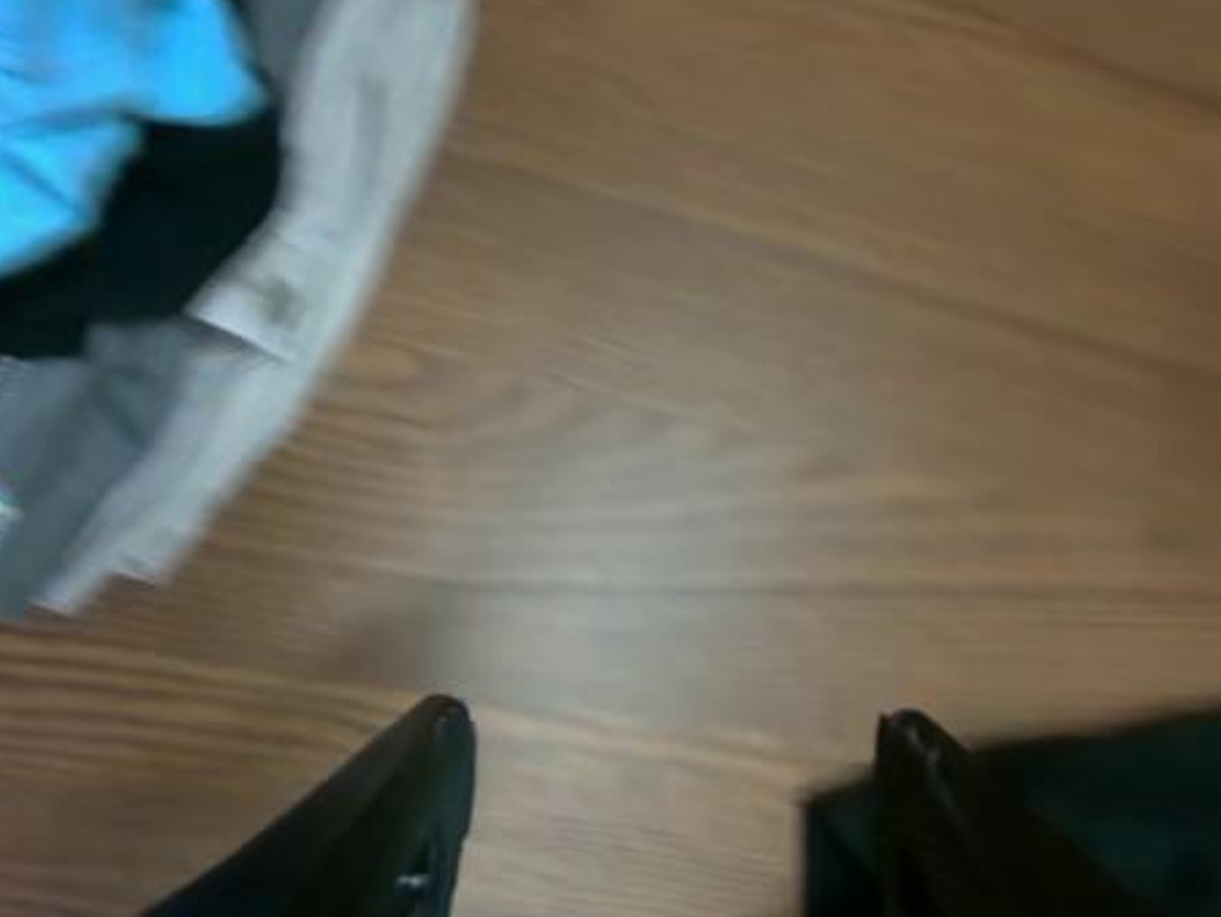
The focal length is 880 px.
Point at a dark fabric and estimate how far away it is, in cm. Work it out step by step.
Pixel: (196, 188)
Opposite edges: (17, 355), (276, 111)
Apparent span = sqrt((276 - 17)**2 + (355 - 111)**2) = 356 px
True span ~ 9.4 cm
Distance = focal length * true span / apparent span = 880 * 9.4 / 356 = 23.2 cm
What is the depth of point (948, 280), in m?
0.42
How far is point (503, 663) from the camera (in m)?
0.33
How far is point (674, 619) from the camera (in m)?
0.35
